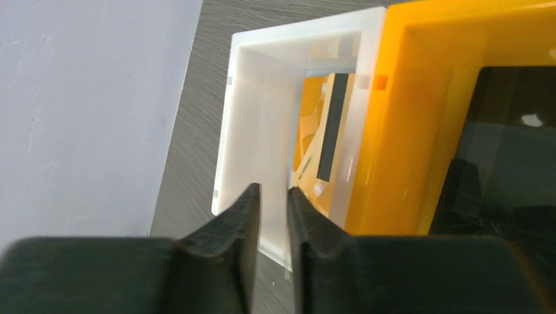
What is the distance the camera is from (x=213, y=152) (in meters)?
0.370

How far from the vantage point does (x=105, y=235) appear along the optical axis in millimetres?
538

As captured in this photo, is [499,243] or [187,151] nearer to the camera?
[499,243]

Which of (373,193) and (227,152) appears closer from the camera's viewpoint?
(373,193)

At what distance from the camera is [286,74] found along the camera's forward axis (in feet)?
0.762

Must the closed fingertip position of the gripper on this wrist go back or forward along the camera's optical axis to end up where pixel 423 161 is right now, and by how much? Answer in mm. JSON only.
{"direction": "forward", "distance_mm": 21}

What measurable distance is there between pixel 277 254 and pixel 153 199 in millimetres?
408

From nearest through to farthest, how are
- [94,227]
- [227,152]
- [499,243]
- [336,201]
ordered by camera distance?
[499,243]
[336,201]
[227,152]
[94,227]

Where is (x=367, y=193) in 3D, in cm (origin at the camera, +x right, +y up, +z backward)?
(4.1, -1.7, -13.3)

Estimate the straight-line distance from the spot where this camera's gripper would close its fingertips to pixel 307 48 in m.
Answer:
0.092

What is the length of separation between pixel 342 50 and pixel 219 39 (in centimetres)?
24.0

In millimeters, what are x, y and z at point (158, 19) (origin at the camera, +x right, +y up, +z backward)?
(-184, 210, -426)

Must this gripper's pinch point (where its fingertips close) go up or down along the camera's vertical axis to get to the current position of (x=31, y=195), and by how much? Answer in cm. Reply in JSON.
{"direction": "down", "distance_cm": 4.2}

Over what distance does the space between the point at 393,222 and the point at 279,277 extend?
0.163 metres

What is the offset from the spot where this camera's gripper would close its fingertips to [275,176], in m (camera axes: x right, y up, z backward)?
(-0.001, 0.000, -0.096)

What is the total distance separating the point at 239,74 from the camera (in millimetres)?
207

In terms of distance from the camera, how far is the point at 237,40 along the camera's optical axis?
202 millimetres

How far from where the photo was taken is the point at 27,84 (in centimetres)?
36.8

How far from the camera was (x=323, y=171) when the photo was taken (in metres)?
0.225

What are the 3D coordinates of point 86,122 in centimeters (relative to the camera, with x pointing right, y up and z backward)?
(-29.6, 5.5, -43.0)

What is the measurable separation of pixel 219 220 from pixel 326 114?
152mm

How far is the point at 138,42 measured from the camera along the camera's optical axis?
0.424 meters

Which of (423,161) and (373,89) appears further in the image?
(423,161)

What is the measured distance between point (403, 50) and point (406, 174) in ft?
0.220

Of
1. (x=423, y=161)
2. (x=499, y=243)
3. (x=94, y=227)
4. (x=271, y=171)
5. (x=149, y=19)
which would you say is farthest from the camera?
(x=94, y=227)

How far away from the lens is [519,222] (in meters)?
0.146

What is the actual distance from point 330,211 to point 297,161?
4.25 inches
